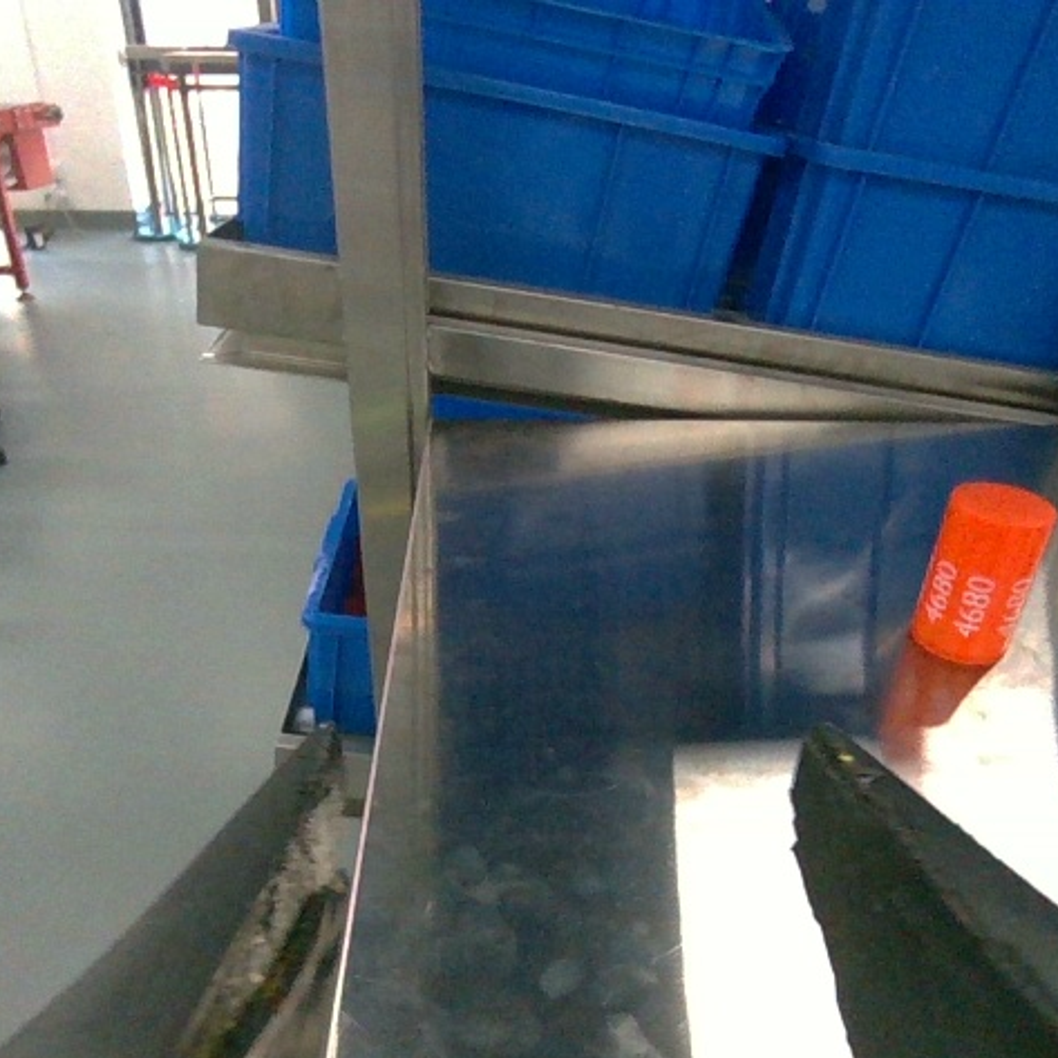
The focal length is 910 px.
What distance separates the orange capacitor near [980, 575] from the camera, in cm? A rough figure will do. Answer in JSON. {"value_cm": 44}
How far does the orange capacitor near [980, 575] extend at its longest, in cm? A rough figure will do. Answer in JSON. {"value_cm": 9}
